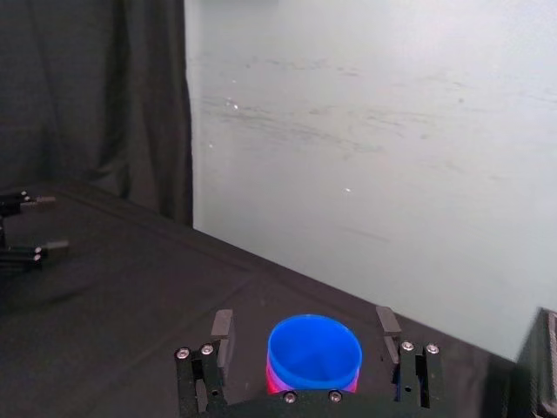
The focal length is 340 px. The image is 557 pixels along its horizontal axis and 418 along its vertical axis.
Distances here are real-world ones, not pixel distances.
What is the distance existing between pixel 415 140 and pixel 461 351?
390 millimetres

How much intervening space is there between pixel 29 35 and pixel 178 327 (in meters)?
0.66

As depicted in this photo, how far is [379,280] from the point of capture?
0.76m

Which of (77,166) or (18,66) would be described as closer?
(18,66)

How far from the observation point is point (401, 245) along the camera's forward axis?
2.318 feet

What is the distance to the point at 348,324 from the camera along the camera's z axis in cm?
40.9

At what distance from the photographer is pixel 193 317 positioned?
0.40m

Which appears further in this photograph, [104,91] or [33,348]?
[104,91]

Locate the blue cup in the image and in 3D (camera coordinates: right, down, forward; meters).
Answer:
[313, 353], at (0.026, 0.113, 0.279)

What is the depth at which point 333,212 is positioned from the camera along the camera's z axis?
2.538 feet

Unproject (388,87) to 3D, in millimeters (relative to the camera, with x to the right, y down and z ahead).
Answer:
(199, -237, 636)

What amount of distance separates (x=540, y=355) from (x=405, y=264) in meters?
0.46

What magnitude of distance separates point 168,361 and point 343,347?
7.18 inches

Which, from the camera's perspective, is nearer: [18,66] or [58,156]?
[18,66]

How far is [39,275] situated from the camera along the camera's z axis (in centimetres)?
45.1

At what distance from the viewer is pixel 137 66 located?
2.643 feet

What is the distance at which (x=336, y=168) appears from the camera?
739 mm

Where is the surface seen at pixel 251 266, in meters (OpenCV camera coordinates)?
(-0.045, 0.077, 0.512)
